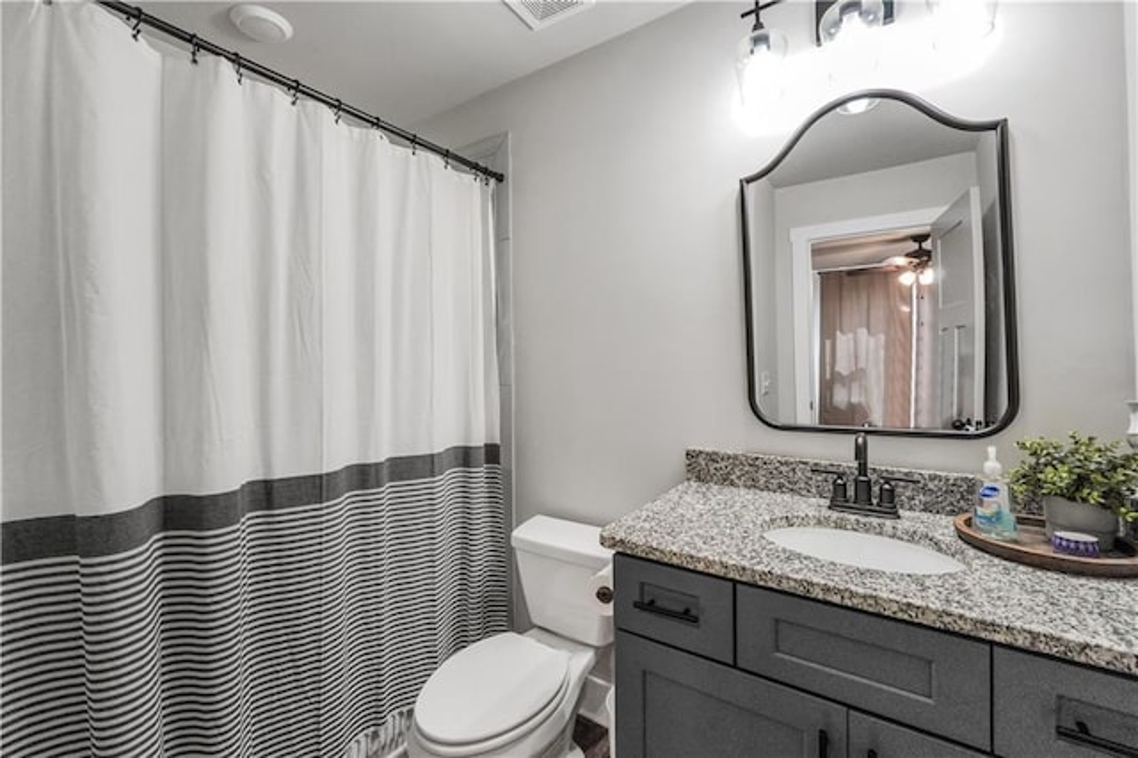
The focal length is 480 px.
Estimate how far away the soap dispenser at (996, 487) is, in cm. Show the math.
Endpoints: (988, 445), (1010, 540)
Physical size ~ 20.3 cm
Apparent size = sqrt((1010 - 988)**2 + (540 - 445)**2) = 98 px
Depth = focal length * physical size / apparent size = 480 * 20.3 / 98 = 99.4 cm
